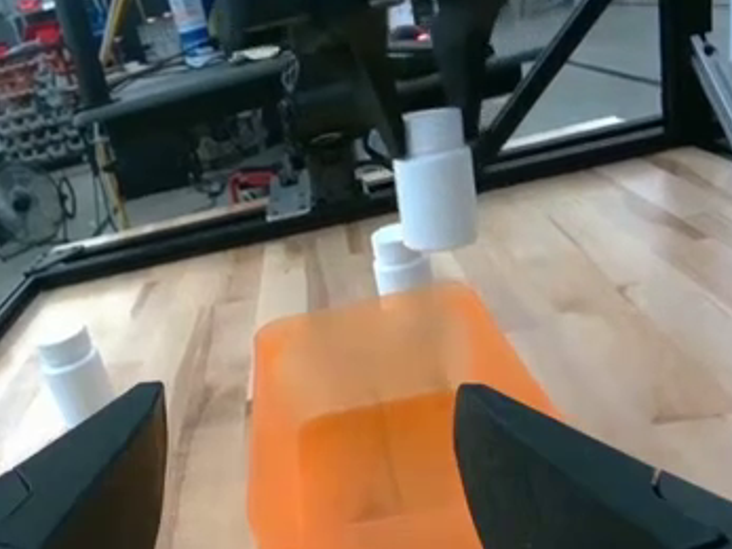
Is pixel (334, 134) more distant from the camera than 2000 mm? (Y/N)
N.
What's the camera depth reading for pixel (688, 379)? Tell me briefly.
About 418 mm from the camera.
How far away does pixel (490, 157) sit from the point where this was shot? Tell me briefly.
Close to 783 mm.
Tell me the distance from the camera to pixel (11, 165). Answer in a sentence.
The depth is 3308 mm.
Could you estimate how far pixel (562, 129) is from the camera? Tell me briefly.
Maybe 852 mm.
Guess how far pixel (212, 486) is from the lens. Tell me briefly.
391 mm.
